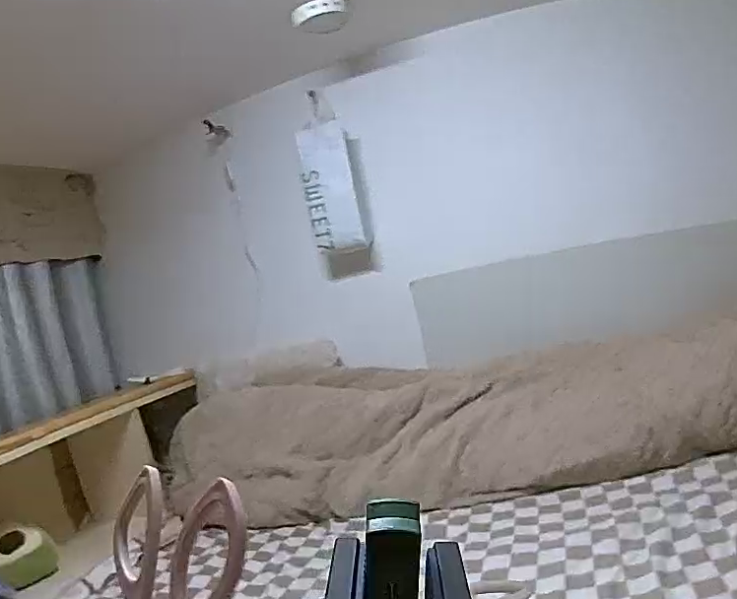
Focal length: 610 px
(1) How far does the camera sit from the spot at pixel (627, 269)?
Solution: about 1.24 m
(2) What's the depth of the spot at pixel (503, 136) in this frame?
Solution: about 1.31 m
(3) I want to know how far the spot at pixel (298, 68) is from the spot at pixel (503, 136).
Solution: about 0.50 m
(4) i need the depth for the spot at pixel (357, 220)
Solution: about 1.32 m
